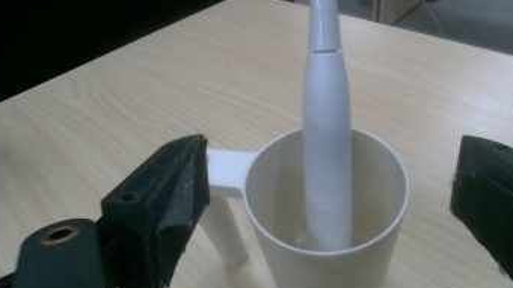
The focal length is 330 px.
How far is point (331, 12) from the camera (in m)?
0.148
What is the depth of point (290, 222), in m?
0.204
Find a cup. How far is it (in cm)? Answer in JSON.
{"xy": [331, 276], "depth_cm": 13.7}
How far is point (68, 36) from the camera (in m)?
0.523
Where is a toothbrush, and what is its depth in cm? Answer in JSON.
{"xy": [326, 136], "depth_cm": 15.4}
